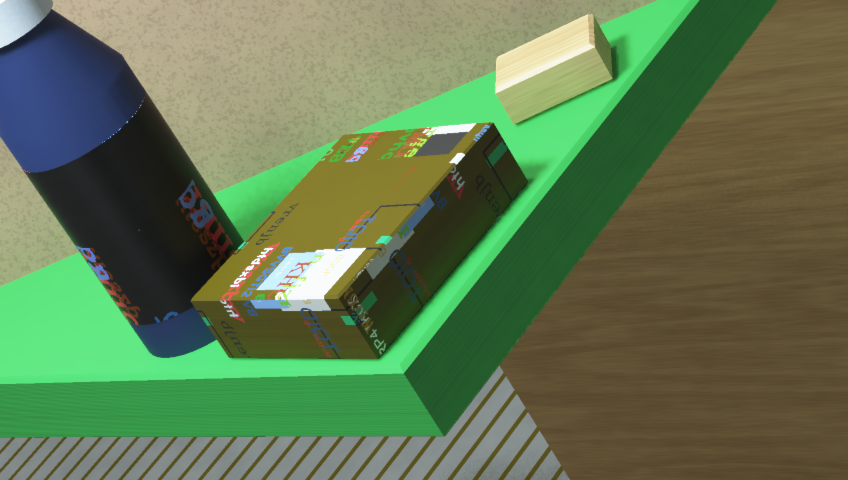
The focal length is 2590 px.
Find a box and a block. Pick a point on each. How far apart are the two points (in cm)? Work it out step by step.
Box: pixel (361, 243), depth ≈ 82.1 cm
Block: pixel (553, 69), depth ≈ 88.7 cm
Offset across the image ≈ 8.7 cm
Depth offset = 88.7 − 82.1 = 6.6 cm
Distance = √(offset across the image² + depth offset²) = √(8.7² + 6.6²) = 10.9 cm
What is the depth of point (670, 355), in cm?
184.9
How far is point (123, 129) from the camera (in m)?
0.850
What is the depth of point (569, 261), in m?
0.857
